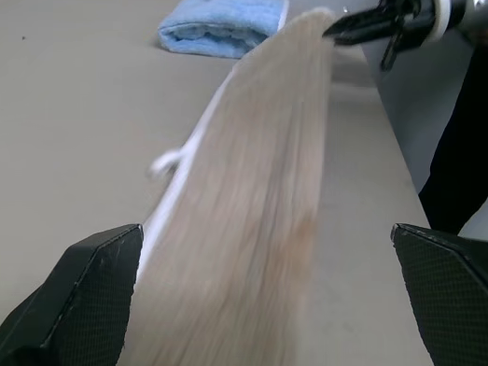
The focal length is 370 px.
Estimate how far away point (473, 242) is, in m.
0.077
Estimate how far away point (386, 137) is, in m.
0.356
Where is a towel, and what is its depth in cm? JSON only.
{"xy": [251, 216], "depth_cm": 25.7}
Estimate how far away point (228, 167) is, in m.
0.293
